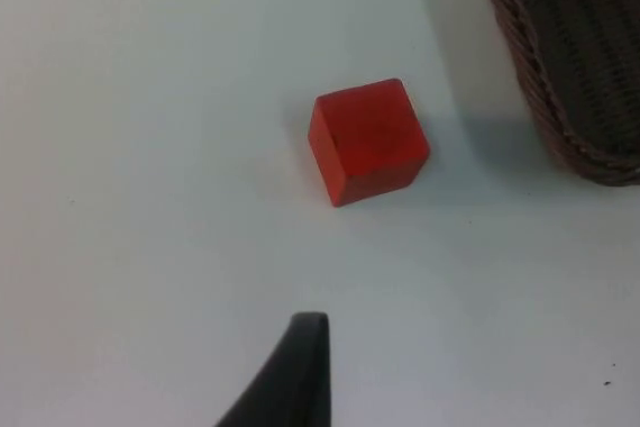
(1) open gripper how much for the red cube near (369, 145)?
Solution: about 2.5in
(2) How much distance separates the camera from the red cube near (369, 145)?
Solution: about 14.1in
